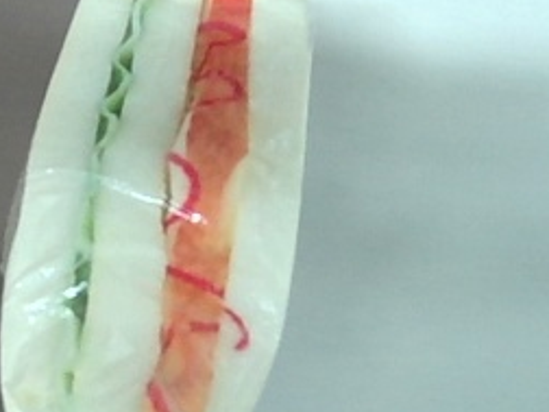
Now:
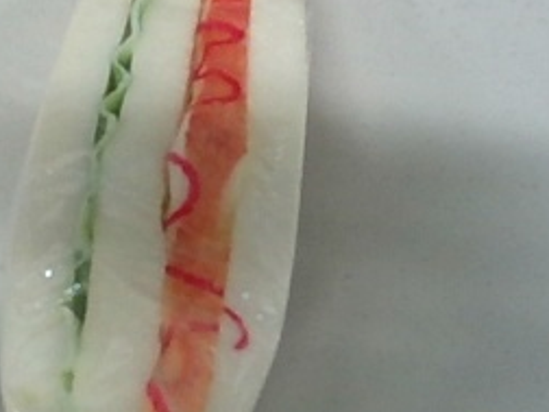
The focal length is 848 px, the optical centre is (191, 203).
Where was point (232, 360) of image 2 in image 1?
moved
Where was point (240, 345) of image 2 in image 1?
moved
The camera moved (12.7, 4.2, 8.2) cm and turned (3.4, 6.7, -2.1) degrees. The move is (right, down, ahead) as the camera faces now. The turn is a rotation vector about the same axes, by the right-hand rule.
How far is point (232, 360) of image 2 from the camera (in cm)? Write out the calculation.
Match in image 1: it moved, so can't triangulate
Depth by eye ≈ 12.3 cm
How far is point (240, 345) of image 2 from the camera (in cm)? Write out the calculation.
Match in image 1: it moved, so can't triangulate
Depth by eye ≈ 12.4 cm
